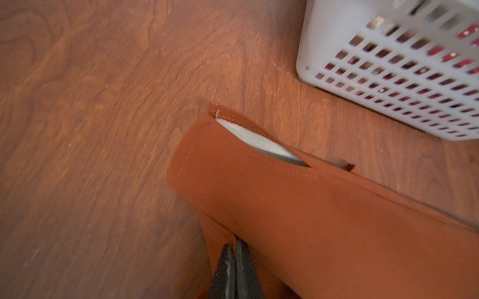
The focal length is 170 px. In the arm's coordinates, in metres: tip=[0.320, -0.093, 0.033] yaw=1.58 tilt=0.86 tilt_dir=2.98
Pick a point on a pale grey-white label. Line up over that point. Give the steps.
Pale grey-white label: pixel (256, 142)
Going straight down, the gripper lands at: (229, 243)
Offset right in the image ≈ 0.021 m
Offset up in the image ≈ 0.071 m
Image right, in the arm's axes = (cos(yaw), sin(yaw)) = (cos(1.58), sin(1.58)) = (-0.009, 1.000)
Image up, in the arm's axes = (-sin(yaw), cos(yaw)) = (-1.000, -0.009)
Move = offset right * image right + offset up * image up = 0.021 * (-0.009, 1.000) + 0.071 * (-1.000, -0.009) = (-0.071, 0.020) m
Goal = tip + move = (0.320, -0.093) + (-0.071, 0.020) = (0.249, -0.073) m
Distance to move = sqrt((-0.071)^2 + 0.020^2) = 0.074 m
Lined up before the move (within 0.02 m)? 0.074 >= 0.02, so no
